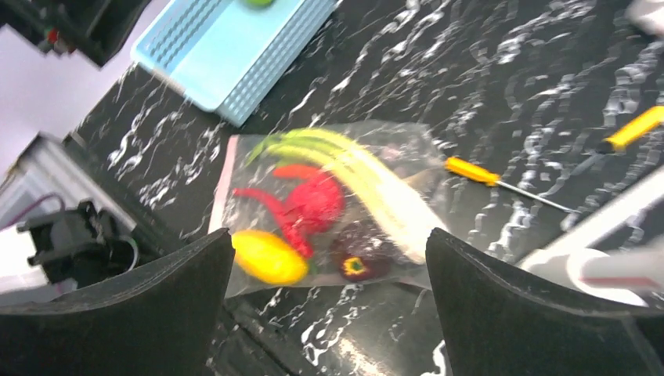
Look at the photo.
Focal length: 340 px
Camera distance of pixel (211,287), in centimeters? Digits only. 12.2
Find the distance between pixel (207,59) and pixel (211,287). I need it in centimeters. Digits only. 59.8
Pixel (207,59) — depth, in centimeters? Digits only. 61.9
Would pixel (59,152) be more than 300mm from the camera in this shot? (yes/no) Yes
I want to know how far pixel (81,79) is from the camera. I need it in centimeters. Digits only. 63.2
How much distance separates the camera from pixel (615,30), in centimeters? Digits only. 48.9
